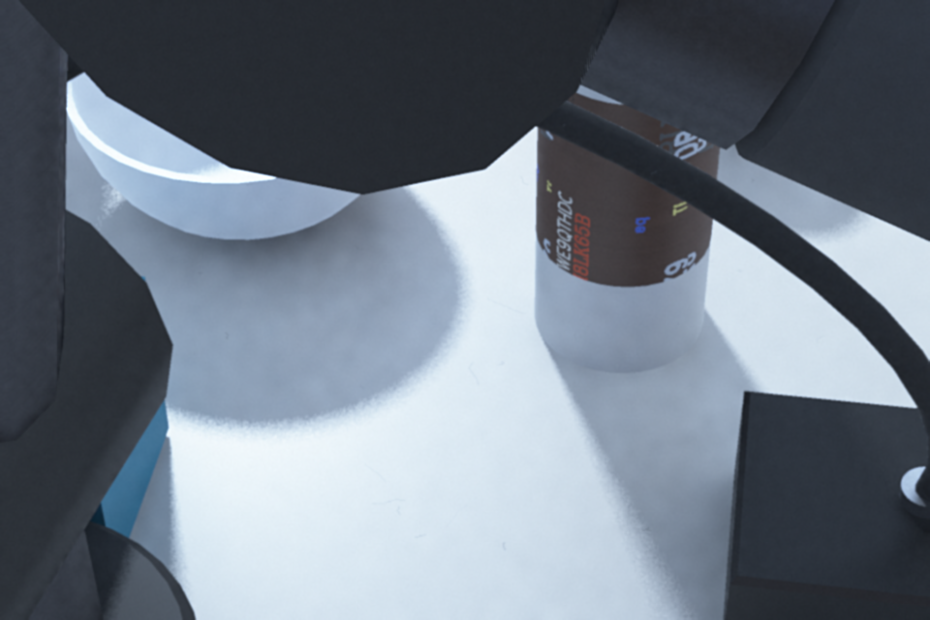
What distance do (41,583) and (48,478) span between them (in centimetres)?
2.8

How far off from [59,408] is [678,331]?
27.2 centimetres

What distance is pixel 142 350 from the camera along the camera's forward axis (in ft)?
1.66

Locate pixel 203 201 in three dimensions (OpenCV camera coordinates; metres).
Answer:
(-0.090, -0.037, 0.690)

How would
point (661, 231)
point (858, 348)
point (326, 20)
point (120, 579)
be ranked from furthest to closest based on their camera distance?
point (858, 348), point (661, 231), point (120, 579), point (326, 20)

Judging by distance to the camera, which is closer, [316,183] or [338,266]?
[316,183]

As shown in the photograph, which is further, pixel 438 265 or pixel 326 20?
pixel 438 265

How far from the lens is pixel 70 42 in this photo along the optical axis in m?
0.29

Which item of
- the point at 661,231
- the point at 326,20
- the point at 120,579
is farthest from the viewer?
the point at 661,231

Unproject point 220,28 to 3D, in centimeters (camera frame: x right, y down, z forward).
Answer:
(-3.4, -3.9, 27.8)

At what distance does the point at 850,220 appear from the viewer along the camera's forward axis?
2.453ft

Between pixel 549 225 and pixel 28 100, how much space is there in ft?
0.96

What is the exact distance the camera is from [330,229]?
29.42 inches

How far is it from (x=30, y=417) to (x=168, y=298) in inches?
10.19

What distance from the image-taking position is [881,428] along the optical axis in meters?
0.61

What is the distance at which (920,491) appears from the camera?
583 mm

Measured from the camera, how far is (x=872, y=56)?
0.894ft

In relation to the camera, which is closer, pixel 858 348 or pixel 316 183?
pixel 316 183

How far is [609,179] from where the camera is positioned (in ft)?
2.08

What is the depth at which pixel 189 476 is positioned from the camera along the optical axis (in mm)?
657

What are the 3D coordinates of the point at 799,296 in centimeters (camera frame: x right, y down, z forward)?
(12.0, -0.5, 71.7)

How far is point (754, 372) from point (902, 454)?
0.09 m

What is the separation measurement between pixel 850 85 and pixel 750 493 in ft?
1.08
